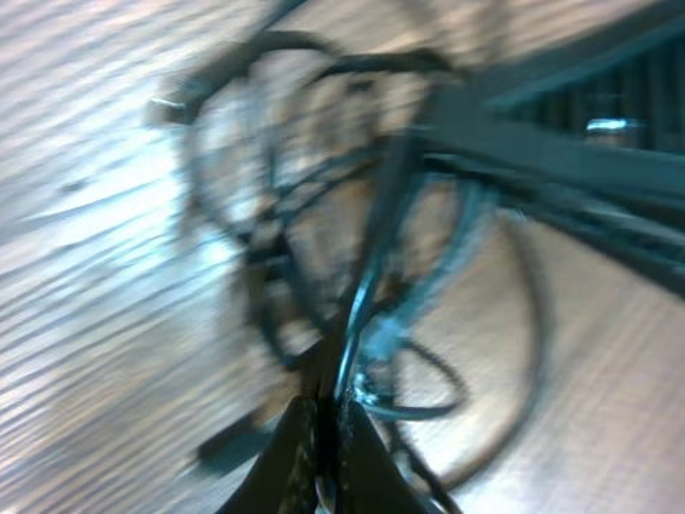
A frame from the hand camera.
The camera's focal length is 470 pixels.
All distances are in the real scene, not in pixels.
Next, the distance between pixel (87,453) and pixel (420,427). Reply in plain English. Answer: Just about 5.0 inches.
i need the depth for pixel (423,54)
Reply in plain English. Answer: I'd estimate 8.8 inches.
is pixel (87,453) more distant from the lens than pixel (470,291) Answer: no
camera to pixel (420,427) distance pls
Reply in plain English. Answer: 7.8 inches, roughly.
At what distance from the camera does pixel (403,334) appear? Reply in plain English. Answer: Estimated at 7.9 inches.
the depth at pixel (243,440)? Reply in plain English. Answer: 6.9 inches, roughly.
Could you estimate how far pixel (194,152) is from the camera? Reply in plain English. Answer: 7.3 inches.
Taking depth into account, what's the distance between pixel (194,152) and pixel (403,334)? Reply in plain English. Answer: My estimate is 4.5 inches.
